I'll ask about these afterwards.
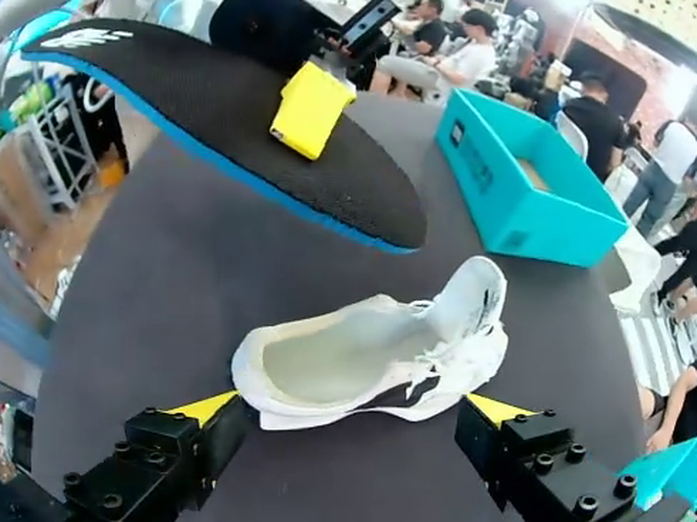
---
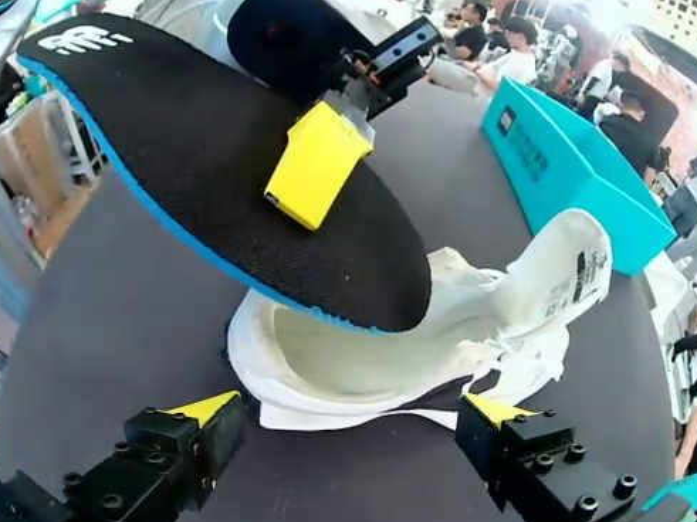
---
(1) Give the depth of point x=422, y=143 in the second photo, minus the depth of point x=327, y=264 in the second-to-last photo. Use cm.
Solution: 8.6
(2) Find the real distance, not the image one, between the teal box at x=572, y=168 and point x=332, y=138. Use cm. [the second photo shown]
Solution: 36.8
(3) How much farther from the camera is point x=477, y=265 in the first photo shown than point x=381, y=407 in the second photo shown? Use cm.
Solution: 5.8
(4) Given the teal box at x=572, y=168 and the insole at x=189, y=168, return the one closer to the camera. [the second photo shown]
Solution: insole
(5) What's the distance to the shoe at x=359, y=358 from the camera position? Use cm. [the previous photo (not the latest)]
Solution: 24.0
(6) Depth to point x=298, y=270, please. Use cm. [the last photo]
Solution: 8.5
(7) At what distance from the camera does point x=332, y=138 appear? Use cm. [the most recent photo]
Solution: 9.5
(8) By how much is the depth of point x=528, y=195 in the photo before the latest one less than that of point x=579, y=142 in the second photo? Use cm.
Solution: 19.8
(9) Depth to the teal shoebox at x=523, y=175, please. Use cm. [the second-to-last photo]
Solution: 35.4
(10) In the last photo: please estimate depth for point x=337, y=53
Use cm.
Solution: 13.5
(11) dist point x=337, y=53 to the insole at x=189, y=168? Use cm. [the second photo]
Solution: 11.6
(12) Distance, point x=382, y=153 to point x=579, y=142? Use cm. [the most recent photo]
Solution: 56.2
